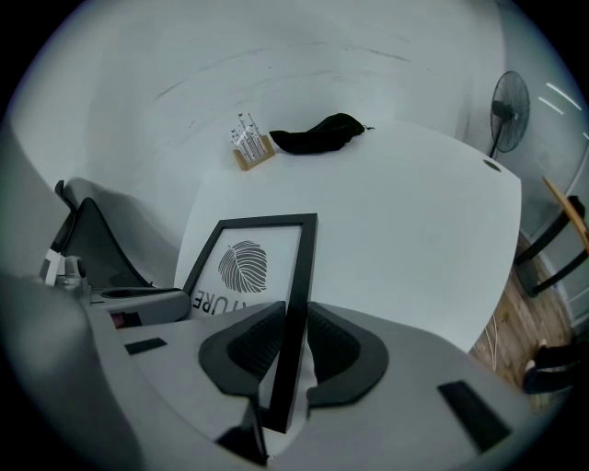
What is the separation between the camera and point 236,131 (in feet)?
0.983

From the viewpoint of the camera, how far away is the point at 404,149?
252 millimetres

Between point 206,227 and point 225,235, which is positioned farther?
point 206,227

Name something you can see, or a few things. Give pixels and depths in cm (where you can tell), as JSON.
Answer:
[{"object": "black pouch", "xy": [317, 134], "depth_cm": 29.6}, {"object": "small wooden holder", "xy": [248, 148], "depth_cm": 33.1}, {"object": "standing fan", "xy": [509, 100]}]

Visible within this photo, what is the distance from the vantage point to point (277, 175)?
0.282m

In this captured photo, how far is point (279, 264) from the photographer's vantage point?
0.137m

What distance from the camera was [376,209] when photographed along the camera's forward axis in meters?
0.161

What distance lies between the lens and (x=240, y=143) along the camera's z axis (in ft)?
1.038

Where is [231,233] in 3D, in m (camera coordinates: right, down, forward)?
(-0.087, -0.001, 0.183)

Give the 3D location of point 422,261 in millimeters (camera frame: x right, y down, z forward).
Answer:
(126, 27, 106)

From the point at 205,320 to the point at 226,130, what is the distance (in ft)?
1.593

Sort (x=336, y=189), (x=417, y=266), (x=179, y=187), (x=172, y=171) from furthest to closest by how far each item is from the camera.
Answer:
(x=179, y=187) → (x=172, y=171) → (x=336, y=189) → (x=417, y=266)

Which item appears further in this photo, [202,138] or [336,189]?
[202,138]

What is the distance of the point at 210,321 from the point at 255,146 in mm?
405

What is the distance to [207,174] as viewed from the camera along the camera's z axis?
1.335 feet

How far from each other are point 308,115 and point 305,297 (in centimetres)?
53.7

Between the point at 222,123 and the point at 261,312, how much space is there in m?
0.492

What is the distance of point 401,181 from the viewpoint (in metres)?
0.183
